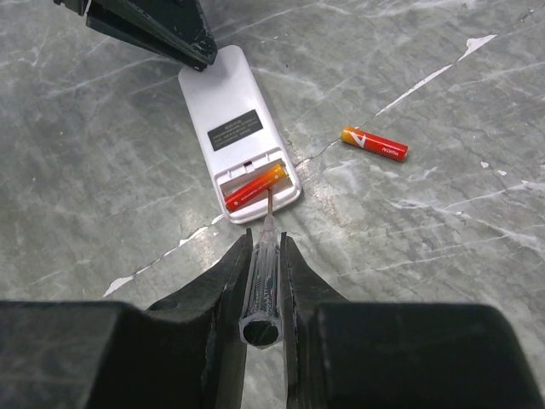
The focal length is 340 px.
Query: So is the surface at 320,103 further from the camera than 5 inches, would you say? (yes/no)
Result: yes
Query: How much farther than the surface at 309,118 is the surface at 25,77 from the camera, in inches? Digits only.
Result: 3.0
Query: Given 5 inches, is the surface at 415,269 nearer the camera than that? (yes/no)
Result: no
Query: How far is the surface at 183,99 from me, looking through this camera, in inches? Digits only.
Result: 10.6
